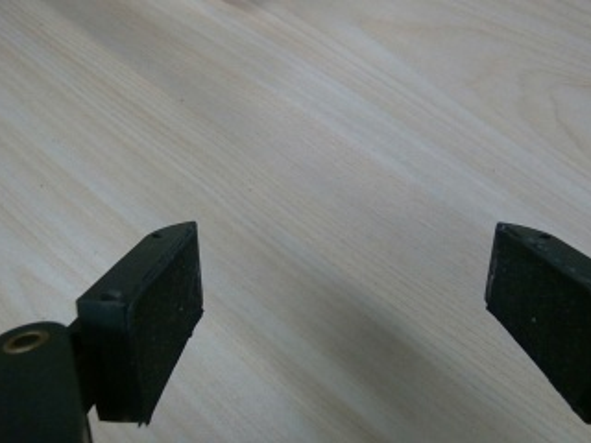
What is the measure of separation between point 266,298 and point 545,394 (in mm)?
101

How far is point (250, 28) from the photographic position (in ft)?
0.612

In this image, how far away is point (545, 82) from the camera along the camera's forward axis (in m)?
0.162

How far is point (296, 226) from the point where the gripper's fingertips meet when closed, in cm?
4.7

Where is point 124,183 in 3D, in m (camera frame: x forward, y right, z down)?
(0.171, -0.072, -0.016)

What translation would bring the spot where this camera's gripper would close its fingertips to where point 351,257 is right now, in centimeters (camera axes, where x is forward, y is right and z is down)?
(3.9, 0.9, 0.7)

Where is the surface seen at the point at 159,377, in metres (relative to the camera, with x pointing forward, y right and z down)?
(0.076, -0.025, 0.029)

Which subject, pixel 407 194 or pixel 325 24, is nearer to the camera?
pixel 407 194

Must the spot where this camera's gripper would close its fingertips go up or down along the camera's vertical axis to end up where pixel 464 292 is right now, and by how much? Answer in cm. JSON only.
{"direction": "down", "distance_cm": 1.9}

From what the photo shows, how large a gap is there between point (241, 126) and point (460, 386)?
131 mm

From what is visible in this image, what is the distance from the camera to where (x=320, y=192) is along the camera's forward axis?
6.30 inches

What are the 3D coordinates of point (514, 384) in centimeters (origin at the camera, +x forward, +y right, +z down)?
(13.3, 7.4, 5.6)

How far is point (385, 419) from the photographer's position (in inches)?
5.31

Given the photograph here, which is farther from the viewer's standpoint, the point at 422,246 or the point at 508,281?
the point at 422,246

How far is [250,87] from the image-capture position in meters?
0.178

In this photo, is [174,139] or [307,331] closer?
[307,331]

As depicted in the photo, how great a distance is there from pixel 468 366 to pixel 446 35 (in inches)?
5.41

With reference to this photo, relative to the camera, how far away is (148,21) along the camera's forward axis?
19.5 centimetres

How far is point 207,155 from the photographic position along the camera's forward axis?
17.1 centimetres

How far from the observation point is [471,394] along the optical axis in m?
0.134

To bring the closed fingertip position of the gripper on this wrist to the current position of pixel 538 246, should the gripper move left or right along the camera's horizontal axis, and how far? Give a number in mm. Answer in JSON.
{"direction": "right", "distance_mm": 37}

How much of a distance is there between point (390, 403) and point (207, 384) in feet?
0.212

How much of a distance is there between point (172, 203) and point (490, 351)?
0.434ft

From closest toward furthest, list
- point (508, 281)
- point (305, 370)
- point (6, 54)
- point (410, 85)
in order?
1. point (508, 281)
2. point (305, 370)
3. point (410, 85)
4. point (6, 54)

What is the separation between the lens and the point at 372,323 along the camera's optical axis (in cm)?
14.4

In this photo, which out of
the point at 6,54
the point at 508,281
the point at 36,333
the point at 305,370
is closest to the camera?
the point at 36,333

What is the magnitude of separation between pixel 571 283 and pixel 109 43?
0.685 feet
